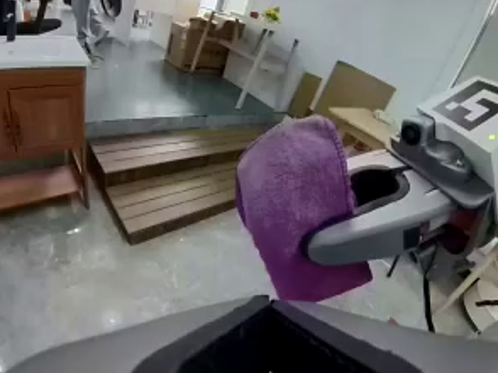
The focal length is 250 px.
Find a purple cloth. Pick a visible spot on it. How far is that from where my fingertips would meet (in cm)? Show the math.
Where the fingertips would meet: pixel (284, 292), depth ≈ 11.0 cm
Purple cloth: pixel (292, 175), depth ≈ 14.8 cm
Forward = object depth − fingertip depth = 14.8 − 11.0 = 3.8 cm
Right of the fingertips ≈ 0.6 cm
Down from the fingertips ≈ -5.3 cm
Straight-line distance = √(forward² + right² + down²) = √(3.8² + 0.6² + (-5.3)²) = 6.5 cm
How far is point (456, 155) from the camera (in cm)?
15.2
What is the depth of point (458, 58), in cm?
167.2
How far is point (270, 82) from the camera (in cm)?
267.8
